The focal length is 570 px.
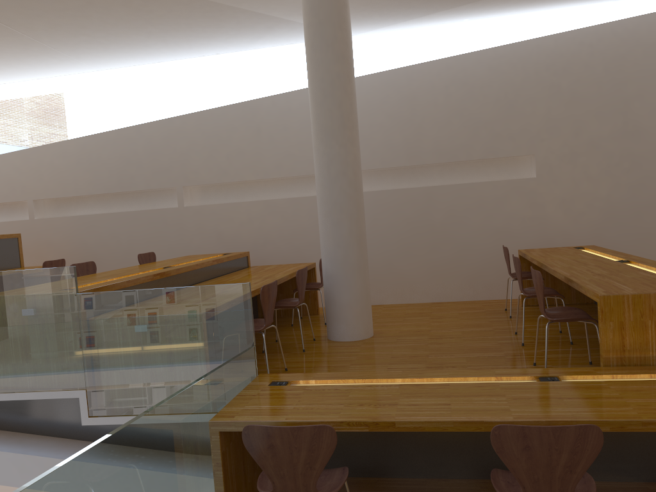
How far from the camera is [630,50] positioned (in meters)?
6.19

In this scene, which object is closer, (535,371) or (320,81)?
(535,371)

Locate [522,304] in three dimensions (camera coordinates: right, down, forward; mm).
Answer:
(2083, 628, 6088)

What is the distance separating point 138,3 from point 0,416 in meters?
3.96

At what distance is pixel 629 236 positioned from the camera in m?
6.31

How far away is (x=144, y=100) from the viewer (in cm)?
745

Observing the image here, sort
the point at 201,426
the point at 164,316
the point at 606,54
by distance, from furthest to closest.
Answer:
1. the point at 606,54
2. the point at 164,316
3. the point at 201,426

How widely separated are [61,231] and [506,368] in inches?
245

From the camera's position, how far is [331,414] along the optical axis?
2590 millimetres

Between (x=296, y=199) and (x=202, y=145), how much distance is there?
1.42 m

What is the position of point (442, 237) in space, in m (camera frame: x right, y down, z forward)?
(1.36, -0.10, 6.71)

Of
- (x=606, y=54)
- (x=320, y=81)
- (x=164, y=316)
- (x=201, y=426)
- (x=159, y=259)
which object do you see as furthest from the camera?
(x=159, y=259)

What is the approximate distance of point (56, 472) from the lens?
5.92ft

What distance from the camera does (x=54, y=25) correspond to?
5975 millimetres

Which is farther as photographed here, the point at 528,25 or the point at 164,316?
the point at 528,25

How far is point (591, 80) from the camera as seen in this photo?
20.6 ft

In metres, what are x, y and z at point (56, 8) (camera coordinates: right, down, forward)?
(-2.67, -2.34, 5.60)

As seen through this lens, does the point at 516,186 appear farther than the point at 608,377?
Yes

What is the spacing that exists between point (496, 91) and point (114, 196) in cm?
509

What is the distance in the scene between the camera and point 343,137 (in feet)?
16.3

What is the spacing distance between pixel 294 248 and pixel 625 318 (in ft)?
15.0

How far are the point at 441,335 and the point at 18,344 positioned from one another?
329 cm

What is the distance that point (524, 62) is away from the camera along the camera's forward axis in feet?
21.0
